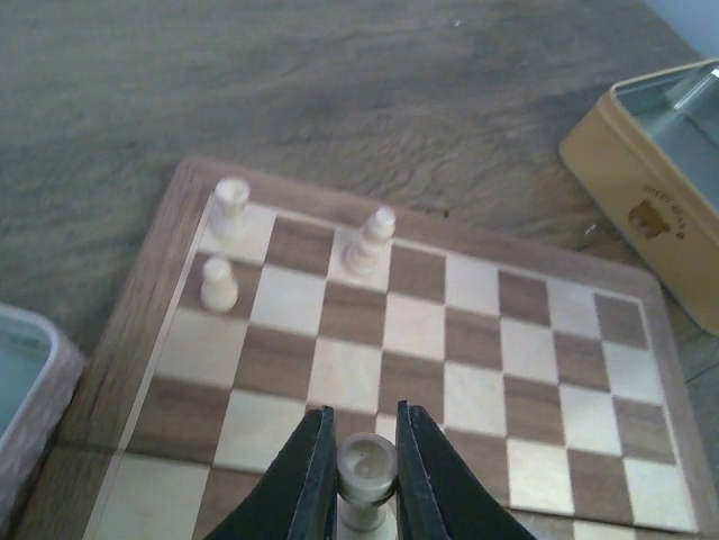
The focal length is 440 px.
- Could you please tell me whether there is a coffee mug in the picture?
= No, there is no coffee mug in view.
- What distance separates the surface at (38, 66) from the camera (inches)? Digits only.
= 10.2
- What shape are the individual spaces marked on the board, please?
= The spaces on the board are square.
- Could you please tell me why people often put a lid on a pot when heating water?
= A lid keeps the heat in, so the water boils sooner.
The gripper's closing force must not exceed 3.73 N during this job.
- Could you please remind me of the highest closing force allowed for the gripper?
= The highest closing force allowed is 3.73 N.
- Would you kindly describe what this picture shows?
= A dark two-fingered gripper is at a pale game piece over a brown and white chessboard, with a few other pale pieces on the board and open containers to either side on a wooden surface.
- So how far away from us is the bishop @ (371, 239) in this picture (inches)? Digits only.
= 7.6
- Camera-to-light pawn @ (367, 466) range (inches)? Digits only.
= 3.1
